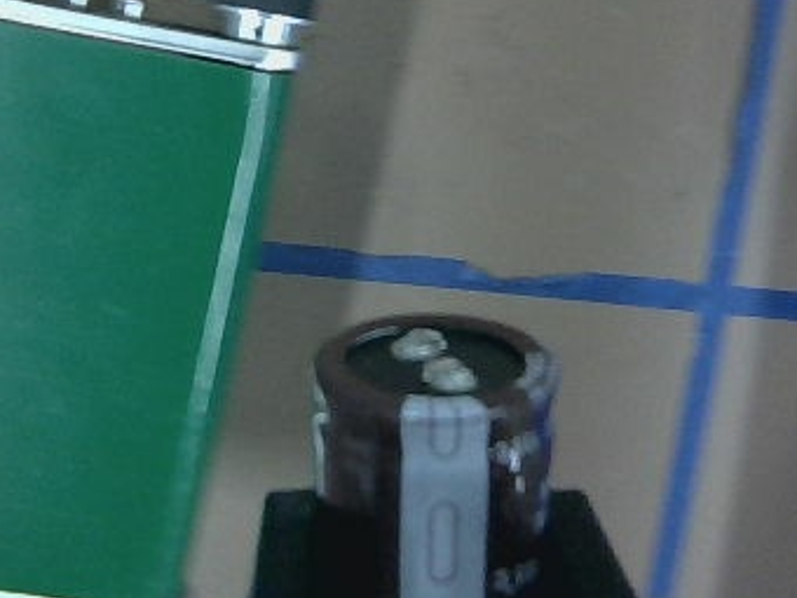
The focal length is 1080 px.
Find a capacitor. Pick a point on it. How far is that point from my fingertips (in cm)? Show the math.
Where the fingertips would meet: at (425, 555), depth ≈ 16.0 cm
Capacitor: at (434, 402), depth ≈ 13.0 cm
Forward = object depth - fingertip depth = 13.0 - 16.0 = -3.0 cm
Right of the fingertips ≈ -0.1 cm
Down from the fingertips ≈ -3.0 cm
Distance = √(forward² + right² + down²) = √((-3.0)² + (-0.1)² + (-3.0)²) = 4.2 cm
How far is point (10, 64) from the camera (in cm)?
26.5
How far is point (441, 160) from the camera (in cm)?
34.2
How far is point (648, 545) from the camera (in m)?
0.368
